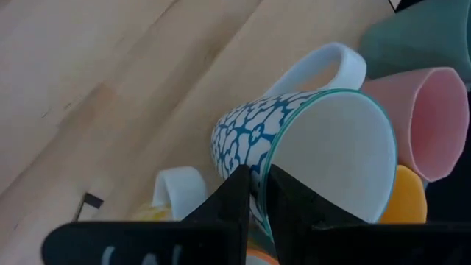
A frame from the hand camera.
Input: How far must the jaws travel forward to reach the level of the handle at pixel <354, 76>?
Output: 2.6 cm
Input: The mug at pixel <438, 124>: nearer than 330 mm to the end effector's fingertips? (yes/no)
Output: yes
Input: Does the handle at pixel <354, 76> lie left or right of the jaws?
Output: right
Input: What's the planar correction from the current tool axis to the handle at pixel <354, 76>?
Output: right: 4.9 cm, up: 4.2 cm
